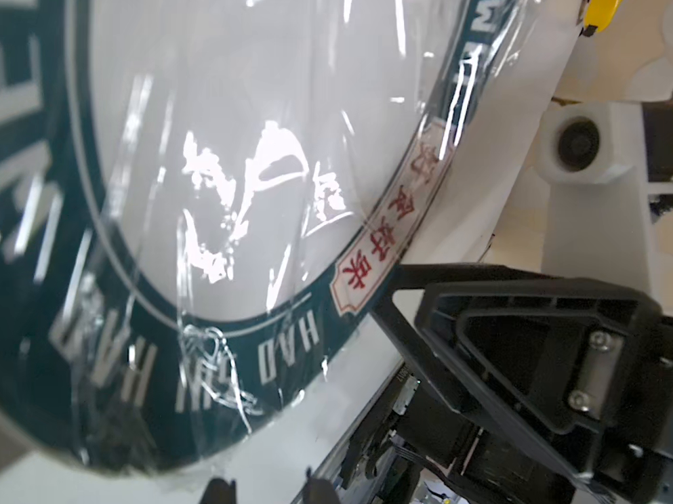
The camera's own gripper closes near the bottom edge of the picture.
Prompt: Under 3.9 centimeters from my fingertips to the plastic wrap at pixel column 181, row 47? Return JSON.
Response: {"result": false}

